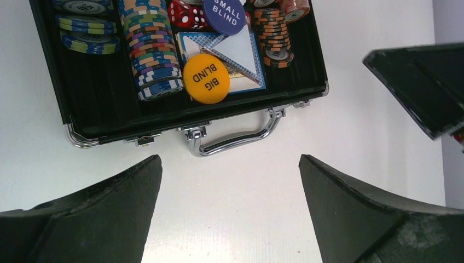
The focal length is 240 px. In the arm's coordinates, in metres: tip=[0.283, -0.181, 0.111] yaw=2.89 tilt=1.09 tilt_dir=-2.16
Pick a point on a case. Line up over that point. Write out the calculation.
Case: at (105, 116)
Where the gripper would land: (176, 160)
Offset right in the picture ≈ -0.067 m
Offset up in the picture ≈ 0.037 m
Picture right, in the arm's axes = (cos(yaw), sin(yaw)) = (cos(2.89), sin(2.89)) = (-0.969, 0.249)
Picture up, in the arm's axes = (-sin(yaw), cos(yaw)) = (-0.249, -0.969)
Move = offset right · picture right + offset up · picture up = -0.067 · (-0.969, 0.249) + 0.037 · (-0.249, -0.969) = (0.056, -0.053) m
Goal = tip + move = (0.283, -0.181) + (0.056, -0.053) = (0.339, -0.234) m
Distance to move = √(0.056² + (-0.053)²) = 0.077 m
Lined up before the move (within 0.02 m)? 0.077 ≥ 0.02, so no
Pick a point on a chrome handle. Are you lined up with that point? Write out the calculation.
Chrome handle: at (195, 132)
Where the gripper would land: (176, 160)
Offset right in the picture ≈ 0.007 m
Offset up in the picture ≈ 0.026 m
Picture right, in the arm's axes = (cos(yaw), sin(yaw)) = (cos(2.89), sin(2.89)) = (-0.969, 0.249)
Picture up, in the arm's axes = (-sin(yaw), cos(yaw)) = (-0.249, -0.969)
Move = offset right · picture right + offset up · picture up = 0.007 · (-0.969, 0.249) + 0.026 · (-0.249, -0.969) = (-0.013, -0.023) m
Goal = tip + move = (0.283, -0.181) + (-0.013, -0.023) = (0.270, -0.204) m
Distance to move = √((-0.013)² + (-0.023)²) = 0.026 m
Lined up (within 0.02 m)? 0.026 ≥ 0.02, so no
